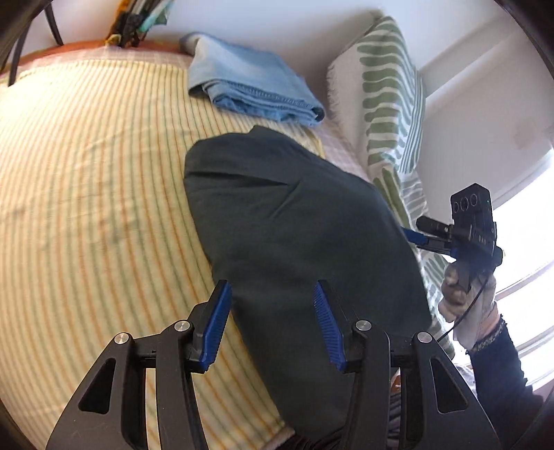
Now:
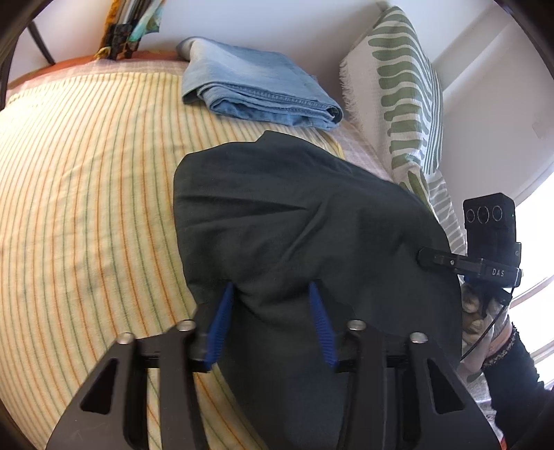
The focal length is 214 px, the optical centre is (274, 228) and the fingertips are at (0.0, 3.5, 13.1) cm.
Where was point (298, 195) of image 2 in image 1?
[282, 177]
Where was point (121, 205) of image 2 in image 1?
[142, 174]
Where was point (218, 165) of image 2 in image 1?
[222, 149]
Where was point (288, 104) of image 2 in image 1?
[278, 103]
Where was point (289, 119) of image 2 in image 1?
[278, 115]
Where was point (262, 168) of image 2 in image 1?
[255, 154]
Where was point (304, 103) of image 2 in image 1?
[292, 102]
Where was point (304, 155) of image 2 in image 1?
[288, 147]
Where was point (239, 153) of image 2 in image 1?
[238, 141]
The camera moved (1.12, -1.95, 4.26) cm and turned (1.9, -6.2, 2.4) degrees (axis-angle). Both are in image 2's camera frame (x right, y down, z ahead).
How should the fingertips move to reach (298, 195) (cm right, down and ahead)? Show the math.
In image 1: (282, 177)
Lens distortion: too large to triangulate
Depth by eye ≈ 15.2 cm
Right of the camera = (x - centre x) * depth / focal length = (298 - 274) * 15.2 / 214 = 1.7 cm
Down from the camera = (y - centre y) * depth / focal length = (195 - 228) * 15.2 / 214 = -2.3 cm
From the fingertips = (right, down, depth) - fingertips = (1.7, -2.3, 15.2) - (0.0, 3.5, 13.1) = (1.7, -5.8, 2.1) cm
Between the fingers? no
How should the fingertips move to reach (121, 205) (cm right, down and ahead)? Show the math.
In image 1: (142, 174)
Lens distortion: too large to triangulate
Depth by eye ≈ 12.1 cm
Right of the camera ≈ -10.7 cm
Down from the camera ≈ -1.7 cm
From the fingertips = (right, down, depth) - fingertips = (-10.7, -1.7, 12.1) - (0.0, 3.5, 13.1) = (-10.7, -5.2, -1.0) cm
Between the fingers? no
